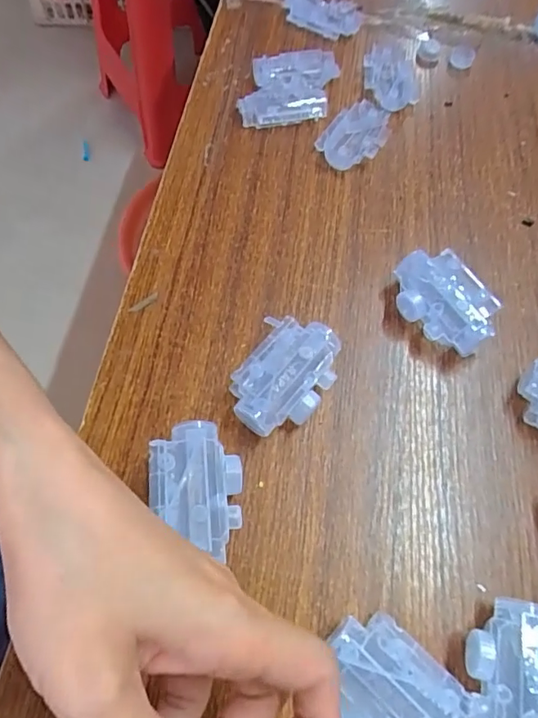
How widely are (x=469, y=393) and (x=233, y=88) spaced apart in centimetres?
30.3

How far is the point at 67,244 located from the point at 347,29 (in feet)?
2.946

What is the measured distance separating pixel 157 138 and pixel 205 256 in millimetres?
1014

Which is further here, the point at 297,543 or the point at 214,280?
the point at 214,280

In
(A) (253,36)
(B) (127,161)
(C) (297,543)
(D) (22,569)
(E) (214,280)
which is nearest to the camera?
(D) (22,569)

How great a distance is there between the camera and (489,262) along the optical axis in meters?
0.352

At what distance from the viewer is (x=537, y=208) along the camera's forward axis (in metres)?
0.374

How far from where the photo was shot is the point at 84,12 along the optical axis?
1.306 m

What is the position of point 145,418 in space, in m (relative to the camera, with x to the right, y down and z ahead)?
(-0.070, 0.034, 0.289)

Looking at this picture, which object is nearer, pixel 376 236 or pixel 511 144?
pixel 376 236

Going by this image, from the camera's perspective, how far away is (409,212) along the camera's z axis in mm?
367

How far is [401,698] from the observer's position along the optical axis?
0.215m

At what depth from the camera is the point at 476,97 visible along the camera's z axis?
0.420 metres

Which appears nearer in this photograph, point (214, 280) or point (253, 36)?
point (214, 280)

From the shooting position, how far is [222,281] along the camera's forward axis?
0.332 metres

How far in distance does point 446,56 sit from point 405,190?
16.6 centimetres

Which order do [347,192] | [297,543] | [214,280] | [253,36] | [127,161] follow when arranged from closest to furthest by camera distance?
[297,543], [214,280], [347,192], [253,36], [127,161]

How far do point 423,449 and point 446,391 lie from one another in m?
0.042

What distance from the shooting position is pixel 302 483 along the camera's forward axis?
27.8 centimetres

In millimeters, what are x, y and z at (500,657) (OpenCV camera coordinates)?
(103, 133, 227)

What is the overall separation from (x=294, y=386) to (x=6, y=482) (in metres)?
0.153

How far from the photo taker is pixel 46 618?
146mm

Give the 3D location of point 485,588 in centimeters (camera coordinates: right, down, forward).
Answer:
(11.0, 11.7, 26.0)
